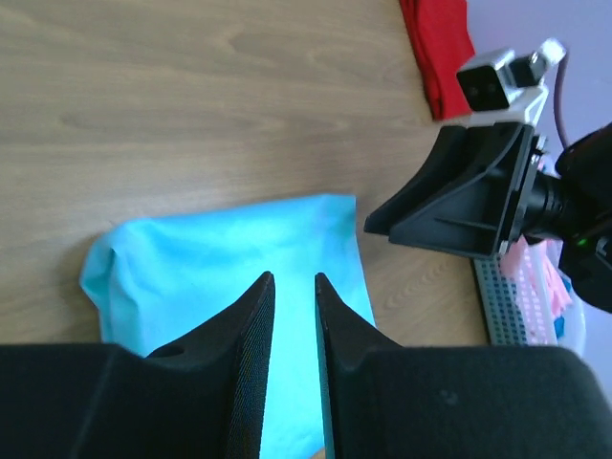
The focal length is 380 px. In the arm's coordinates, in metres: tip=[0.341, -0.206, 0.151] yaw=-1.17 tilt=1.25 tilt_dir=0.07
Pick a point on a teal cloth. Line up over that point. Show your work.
Teal cloth: at (158, 276)
Spot straight below the gripper: (172, 296)
Offset right in the image ≈ -0.010 m
Offset up in the image ≈ 0.011 m
Image right, in the arm's axes = (cos(yaw), sin(yaw)) = (cos(-1.17), sin(-1.17)) = (0.390, -0.921)
Image up, in the arm's axes = (-sin(yaw), cos(yaw)) = (0.921, 0.390)
Move = offset right × image right + offset up × image up = -0.010 × (0.390, -0.921) + 0.011 × (0.921, 0.390) = (0.006, 0.014) m
New position = tip + move = (0.341, -0.206) + (0.006, 0.014) = (0.347, -0.192) m
Distance to move = √(0.006² + 0.014²) = 0.015 m
Lined up to begin with (within 0.02 m)? 0.015 < 0.02, so yes
